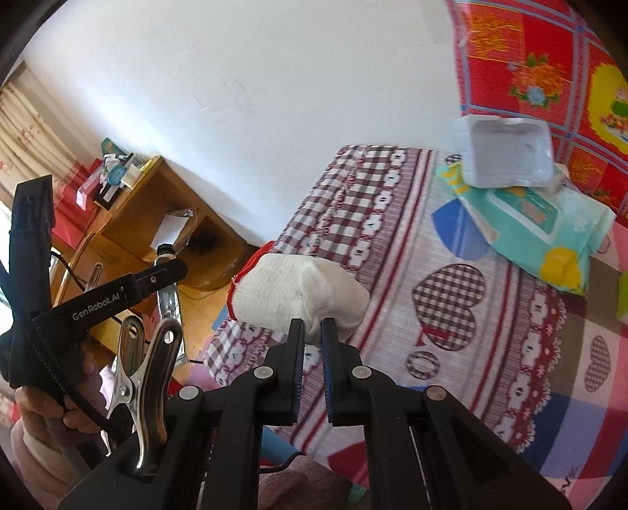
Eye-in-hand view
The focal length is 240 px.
Q: does pixel [445, 244] exceed 40cm in distance from the camera
Answer yes or no.
A: No.
Q: What's the depth to pixel [377, 68]? Measure in cm. Leave out the unit.
A: 21.9
Q: Work out how far pixel [247, 230] is from the camera's viewpoint. Measure in cm. Leave out the unit.
A: 110.5
Q: Between pixel [486, 311] and pixel [417, 214], what's closest to the camera?
A: pixel [486, 311]
